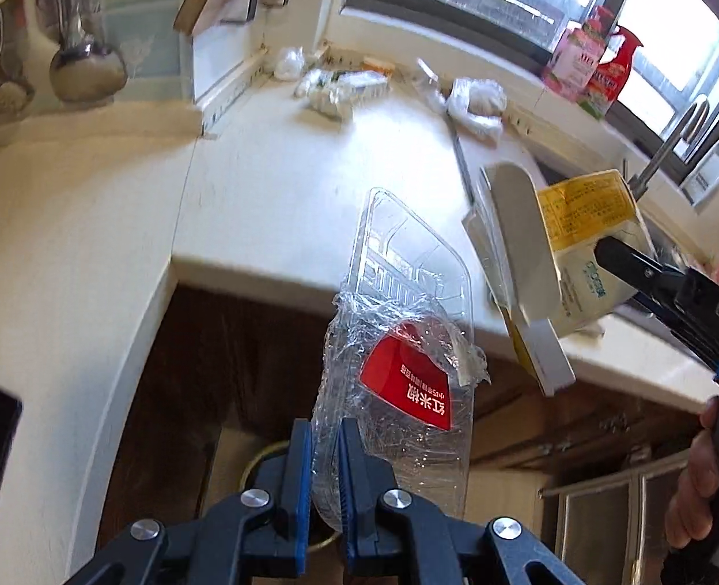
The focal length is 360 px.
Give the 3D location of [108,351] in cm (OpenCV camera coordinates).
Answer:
(-17.7, 3.7, 20.4)

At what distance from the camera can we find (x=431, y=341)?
0.17 metres

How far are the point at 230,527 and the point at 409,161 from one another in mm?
430

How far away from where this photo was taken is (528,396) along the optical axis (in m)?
0.44

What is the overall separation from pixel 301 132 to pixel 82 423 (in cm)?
38.5

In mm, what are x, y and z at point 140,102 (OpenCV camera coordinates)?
(-246, -238, 321)

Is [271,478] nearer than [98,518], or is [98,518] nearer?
[271,478]

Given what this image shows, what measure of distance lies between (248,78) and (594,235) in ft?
1.62

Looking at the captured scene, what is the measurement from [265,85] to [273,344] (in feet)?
1.30

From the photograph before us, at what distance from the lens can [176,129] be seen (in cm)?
34.8

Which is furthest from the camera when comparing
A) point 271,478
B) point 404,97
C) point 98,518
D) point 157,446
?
point 404,97

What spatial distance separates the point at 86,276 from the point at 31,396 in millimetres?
109

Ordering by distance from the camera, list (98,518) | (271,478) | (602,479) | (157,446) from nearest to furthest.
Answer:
(271,478) → (98,518) → (157,446) → (602,479)

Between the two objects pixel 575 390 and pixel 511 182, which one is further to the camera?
pixel 575 390

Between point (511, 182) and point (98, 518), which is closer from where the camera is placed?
point (511, 182)

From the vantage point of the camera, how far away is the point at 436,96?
54.2cm

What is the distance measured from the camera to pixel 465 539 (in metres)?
0.06

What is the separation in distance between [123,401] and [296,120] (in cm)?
38.2

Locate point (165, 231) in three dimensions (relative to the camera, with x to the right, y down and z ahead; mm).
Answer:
(-165, -58, 273)

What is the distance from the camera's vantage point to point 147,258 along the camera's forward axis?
25.5 cm

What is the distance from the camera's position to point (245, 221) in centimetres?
30.0

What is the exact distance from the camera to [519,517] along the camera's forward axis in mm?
900

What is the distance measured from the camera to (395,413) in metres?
0.16
